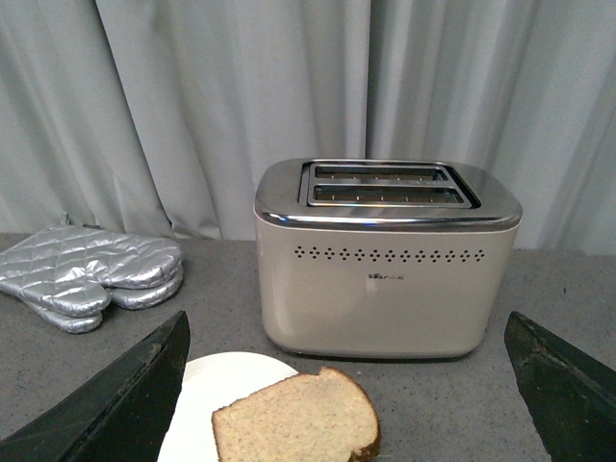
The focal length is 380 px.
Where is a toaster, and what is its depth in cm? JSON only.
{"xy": [383, 254], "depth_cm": 34.3}
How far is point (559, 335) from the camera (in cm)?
46.5
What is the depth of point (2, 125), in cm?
54.9
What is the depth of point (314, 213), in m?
0.337
